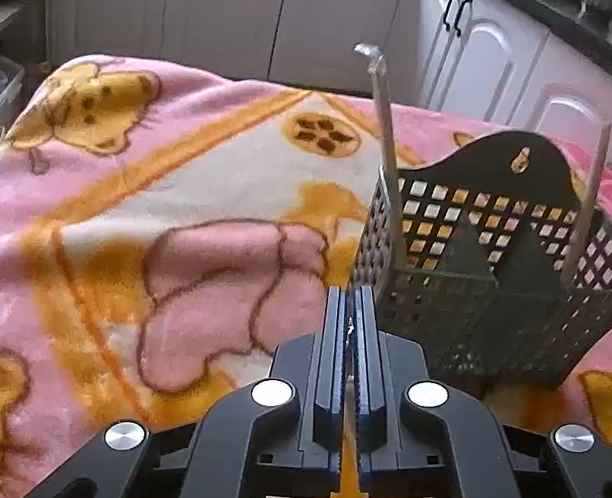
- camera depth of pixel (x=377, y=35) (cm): 157.4
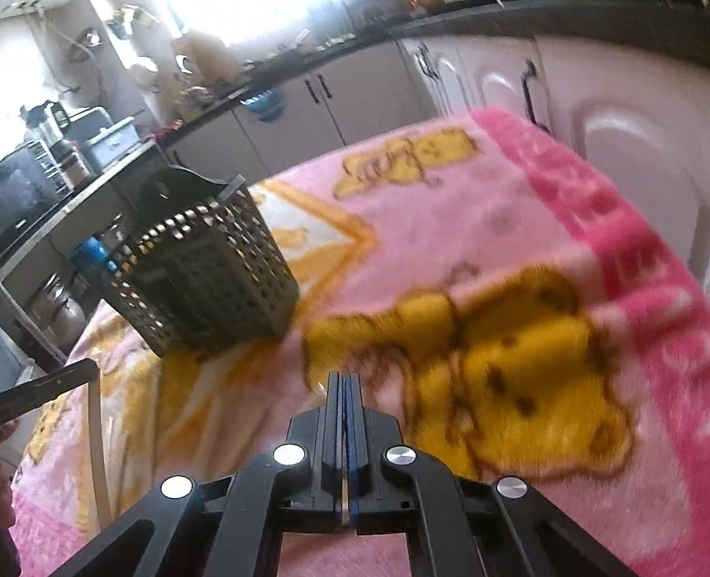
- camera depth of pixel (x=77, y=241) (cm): 128.7
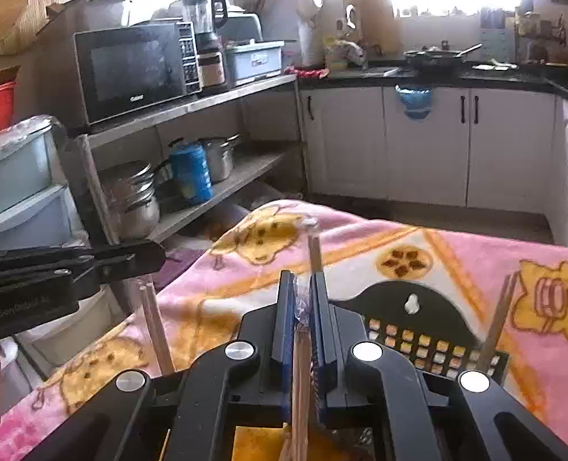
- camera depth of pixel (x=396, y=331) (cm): 26.8
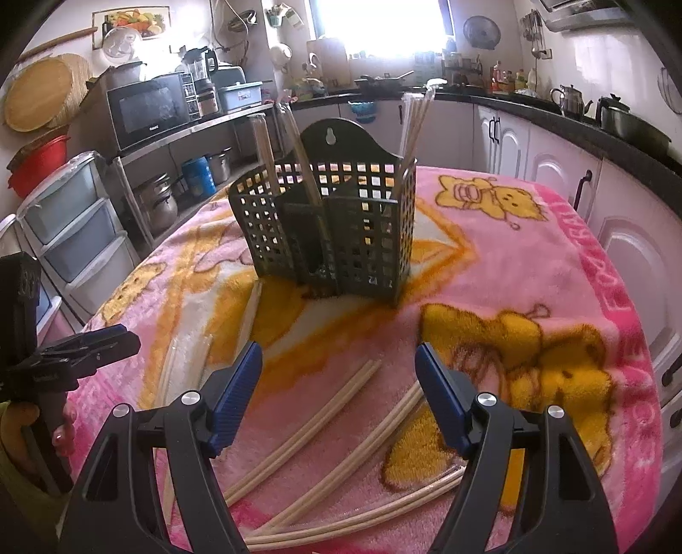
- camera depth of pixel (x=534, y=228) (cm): 31.1
